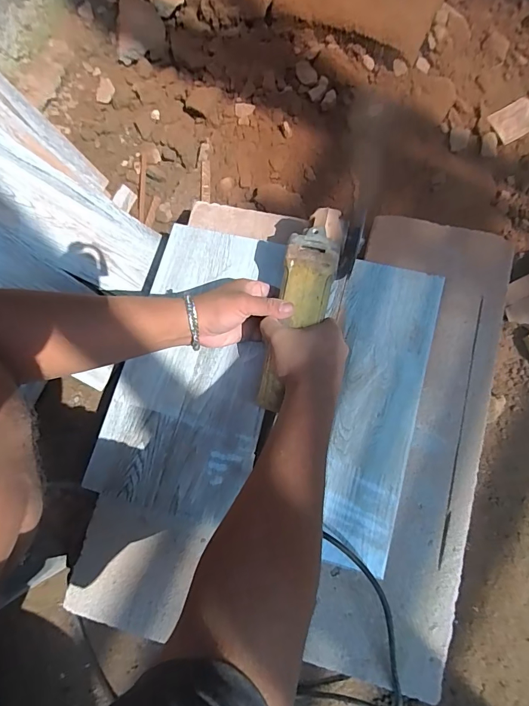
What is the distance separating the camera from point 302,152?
0.692m

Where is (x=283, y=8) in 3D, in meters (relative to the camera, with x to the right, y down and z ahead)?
(0.036, -0.609, 0.738)

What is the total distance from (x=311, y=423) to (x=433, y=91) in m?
0.680

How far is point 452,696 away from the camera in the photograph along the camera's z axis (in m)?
0.464

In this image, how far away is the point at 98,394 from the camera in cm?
62.7

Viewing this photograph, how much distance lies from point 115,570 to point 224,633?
12.19 inches

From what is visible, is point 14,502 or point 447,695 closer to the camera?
point 14,502

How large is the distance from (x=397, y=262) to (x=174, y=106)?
0.533 meters

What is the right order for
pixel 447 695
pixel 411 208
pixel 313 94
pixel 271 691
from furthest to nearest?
pixel 313 94 → pixel 411 208 → pixel 447 695 → pixel 271 691

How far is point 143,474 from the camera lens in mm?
494

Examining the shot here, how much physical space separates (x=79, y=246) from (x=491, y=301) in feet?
1.959

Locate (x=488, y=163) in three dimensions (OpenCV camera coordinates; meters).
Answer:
(0.387, -0.323, 0.681)

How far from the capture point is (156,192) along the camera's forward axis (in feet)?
2.456

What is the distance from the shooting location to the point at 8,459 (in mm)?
265

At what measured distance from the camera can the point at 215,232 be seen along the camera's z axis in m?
0.589

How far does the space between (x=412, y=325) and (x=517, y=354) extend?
0.666 feet

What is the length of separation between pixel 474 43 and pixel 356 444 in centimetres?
78.3

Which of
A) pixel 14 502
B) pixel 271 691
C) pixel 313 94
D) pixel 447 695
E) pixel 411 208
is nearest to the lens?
pixel 271 691

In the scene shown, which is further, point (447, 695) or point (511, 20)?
point (511, 20)

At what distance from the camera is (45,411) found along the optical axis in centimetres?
62.6

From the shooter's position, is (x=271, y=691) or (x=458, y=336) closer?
(x=271, y=691)

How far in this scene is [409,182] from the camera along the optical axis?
0.657 m

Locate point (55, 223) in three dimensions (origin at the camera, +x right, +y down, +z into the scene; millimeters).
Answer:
(-299, -184, 579)
